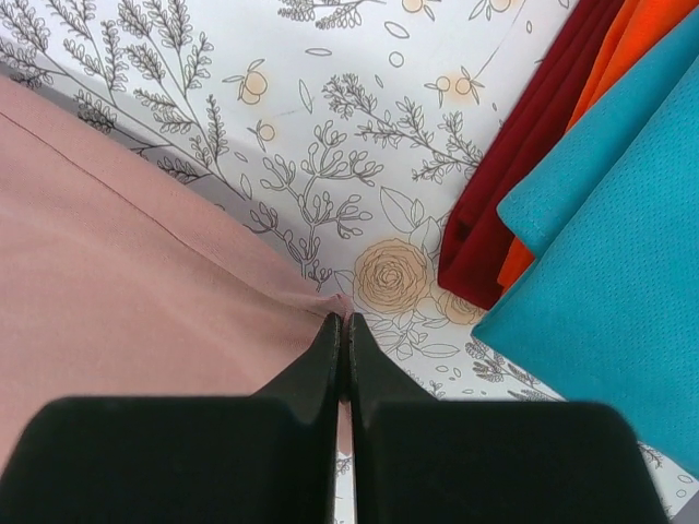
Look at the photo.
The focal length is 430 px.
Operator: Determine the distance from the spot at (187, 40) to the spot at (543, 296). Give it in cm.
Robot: 17.1cm
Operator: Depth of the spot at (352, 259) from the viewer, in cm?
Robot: 20.8cm
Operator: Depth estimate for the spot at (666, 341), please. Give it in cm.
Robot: 14.5cm
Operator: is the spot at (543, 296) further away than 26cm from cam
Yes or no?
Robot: no
